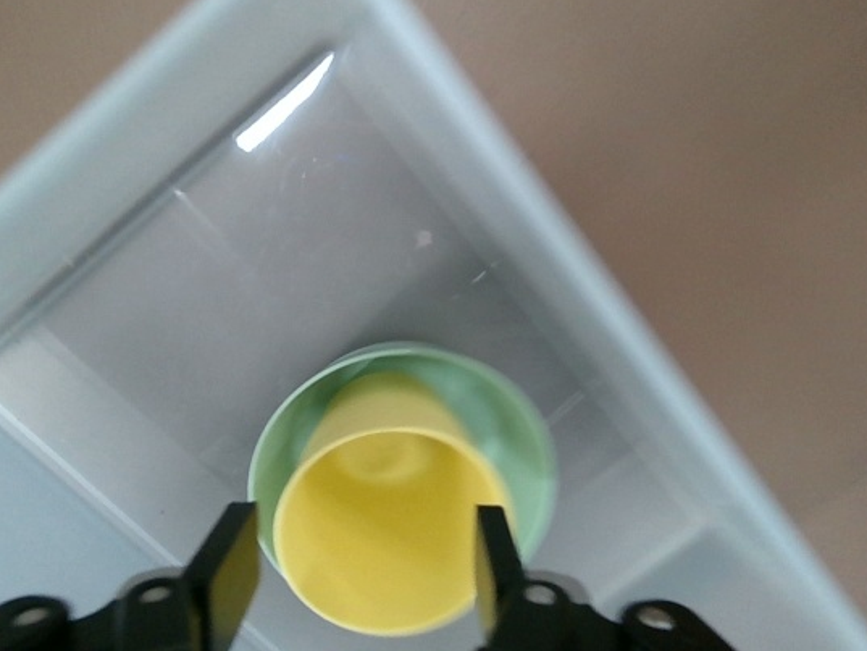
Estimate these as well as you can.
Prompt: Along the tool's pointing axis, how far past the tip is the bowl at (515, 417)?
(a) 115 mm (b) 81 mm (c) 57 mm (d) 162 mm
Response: a

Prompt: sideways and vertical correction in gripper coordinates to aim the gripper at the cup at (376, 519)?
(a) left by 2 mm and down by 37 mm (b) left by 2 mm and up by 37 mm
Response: a

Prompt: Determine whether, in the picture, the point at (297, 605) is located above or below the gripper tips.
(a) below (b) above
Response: a

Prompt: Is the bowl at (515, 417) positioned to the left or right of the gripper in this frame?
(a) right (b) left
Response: a

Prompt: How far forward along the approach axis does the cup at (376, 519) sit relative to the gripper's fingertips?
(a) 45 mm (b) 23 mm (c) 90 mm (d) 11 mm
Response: c

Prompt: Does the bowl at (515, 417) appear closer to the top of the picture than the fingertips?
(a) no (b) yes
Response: b

